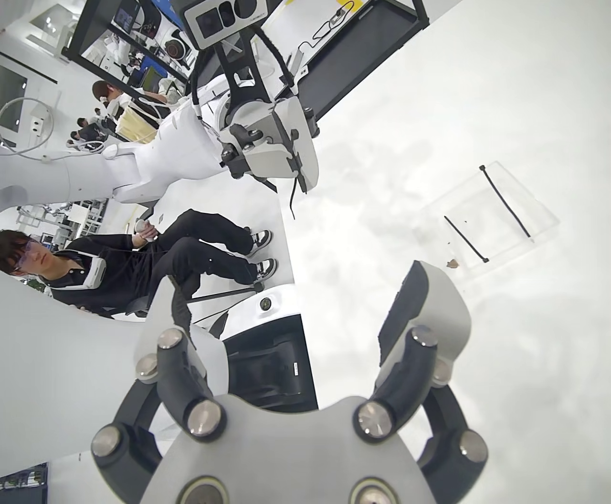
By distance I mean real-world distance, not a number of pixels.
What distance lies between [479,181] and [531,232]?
3.34 inches

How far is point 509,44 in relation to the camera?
0.943 ft

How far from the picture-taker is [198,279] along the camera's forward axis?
42.78 inches

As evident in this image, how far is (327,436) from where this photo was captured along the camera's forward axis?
0.057 meters

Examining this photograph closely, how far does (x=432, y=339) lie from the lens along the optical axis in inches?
2.82

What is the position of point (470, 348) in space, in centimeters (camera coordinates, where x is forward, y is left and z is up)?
(24.7, -19.1, -11.0)

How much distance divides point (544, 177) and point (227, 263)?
1.071 meters

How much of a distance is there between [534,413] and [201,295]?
160.1cm

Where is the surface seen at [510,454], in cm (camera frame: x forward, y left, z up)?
(19.9, -20.9, -20.0)

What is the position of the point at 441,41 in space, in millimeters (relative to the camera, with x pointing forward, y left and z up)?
(359, -248, 362)

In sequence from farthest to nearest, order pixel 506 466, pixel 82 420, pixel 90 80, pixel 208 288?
pixel 90 80 > pixel 208 288 > pixel 82 420 > pixel 506 466

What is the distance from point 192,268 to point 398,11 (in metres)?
1.228

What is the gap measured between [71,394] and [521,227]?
589 millimetres

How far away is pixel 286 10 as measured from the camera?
2213 mm

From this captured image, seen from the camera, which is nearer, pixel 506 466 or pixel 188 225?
pixel 506 466

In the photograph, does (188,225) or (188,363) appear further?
(188,225)

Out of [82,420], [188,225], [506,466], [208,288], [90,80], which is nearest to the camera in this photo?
[506,466]

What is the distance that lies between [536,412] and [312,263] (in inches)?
12.98

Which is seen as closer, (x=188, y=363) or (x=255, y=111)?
(x=188, y=363)

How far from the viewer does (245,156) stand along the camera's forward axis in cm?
17.0

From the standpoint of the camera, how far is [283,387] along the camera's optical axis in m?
0.687

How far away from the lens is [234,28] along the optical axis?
155 millimetres

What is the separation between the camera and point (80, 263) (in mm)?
1003
